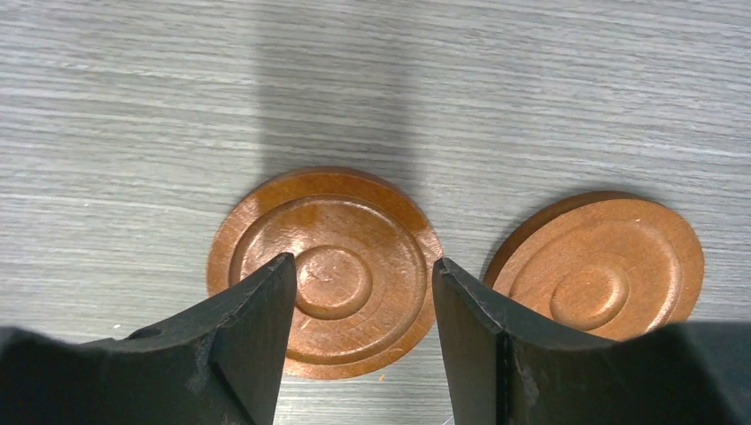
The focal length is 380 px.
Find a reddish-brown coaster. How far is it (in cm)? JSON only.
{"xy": [329, 214], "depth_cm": 16.6}
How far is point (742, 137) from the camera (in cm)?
17.3
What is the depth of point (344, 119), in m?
0.159
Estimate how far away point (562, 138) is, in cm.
16.8
